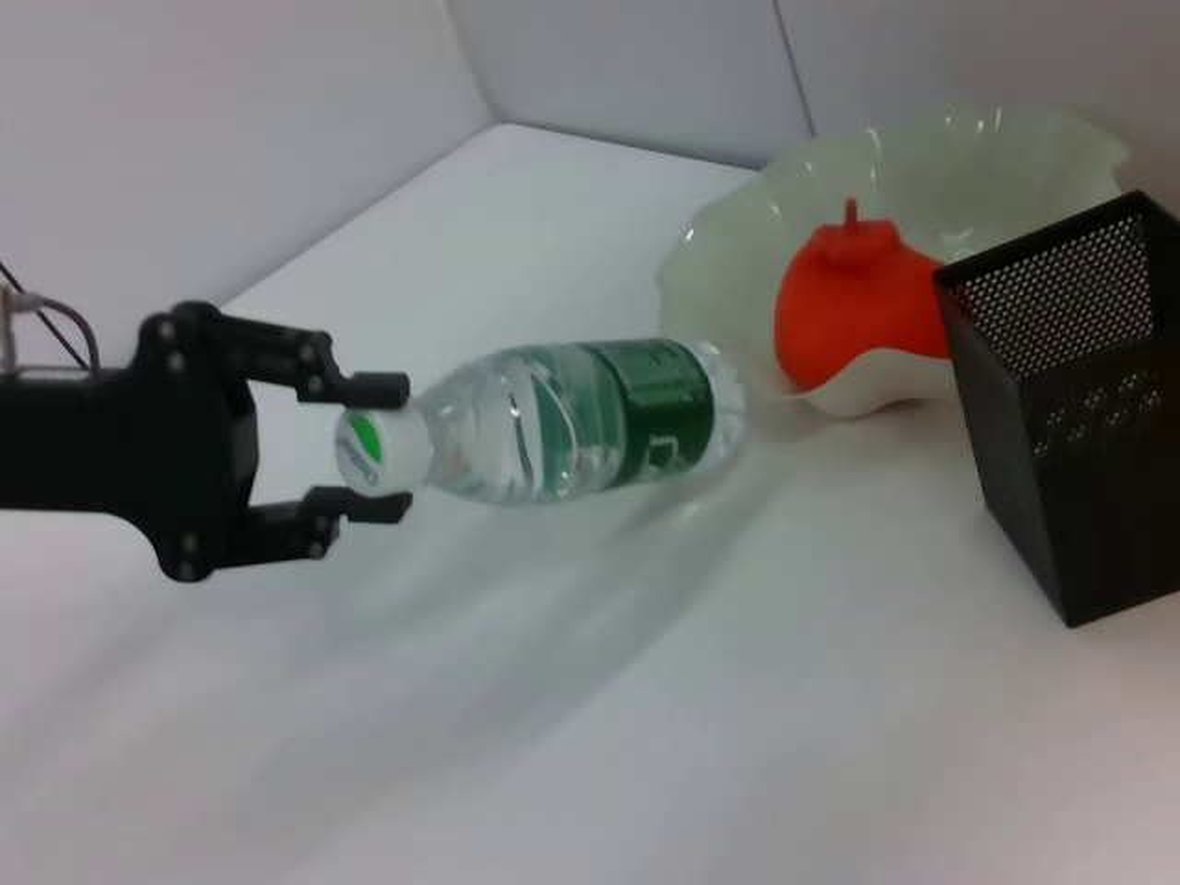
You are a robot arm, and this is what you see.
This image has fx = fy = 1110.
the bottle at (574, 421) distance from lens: 42cm.
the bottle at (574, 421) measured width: 6cm.
